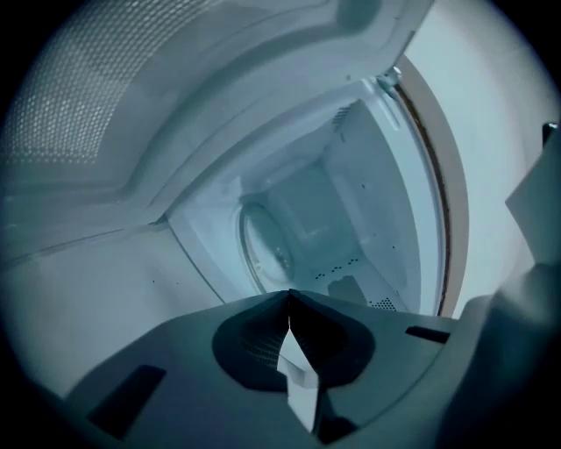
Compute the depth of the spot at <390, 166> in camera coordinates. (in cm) 8.7 centimetres from the camera.
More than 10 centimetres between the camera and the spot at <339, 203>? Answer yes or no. Yes
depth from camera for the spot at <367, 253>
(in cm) About 30.9 centimetres from the camera.
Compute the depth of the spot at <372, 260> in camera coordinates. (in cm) Looks like 29.2 centimetres.
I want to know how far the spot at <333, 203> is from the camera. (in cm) Approximately 31.1 centimetres.
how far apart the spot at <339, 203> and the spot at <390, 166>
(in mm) Just about 225 millimetres.
